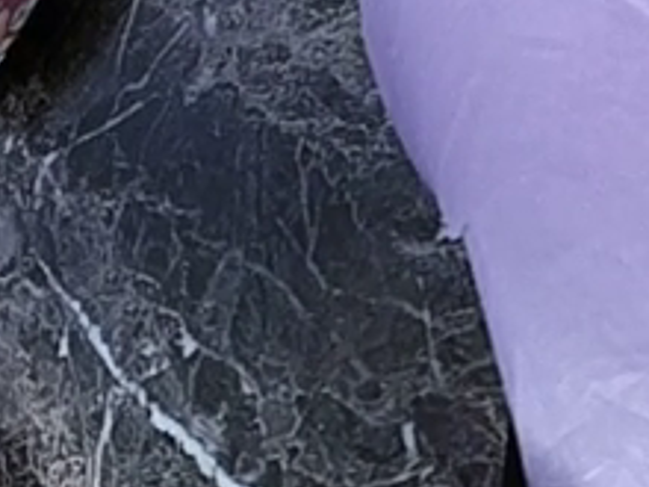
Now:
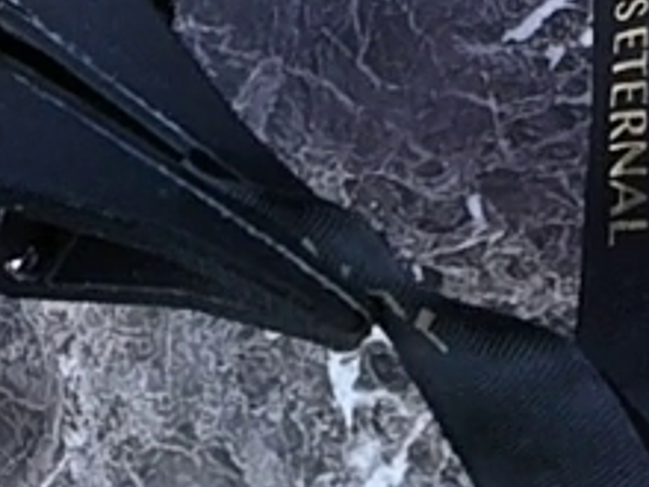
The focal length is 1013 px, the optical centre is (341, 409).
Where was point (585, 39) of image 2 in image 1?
hidden
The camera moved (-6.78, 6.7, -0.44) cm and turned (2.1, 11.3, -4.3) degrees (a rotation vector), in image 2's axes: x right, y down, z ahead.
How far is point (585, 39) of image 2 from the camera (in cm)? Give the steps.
In image 1: hidden, so can't triangulate
Depth: about 25.2 cm
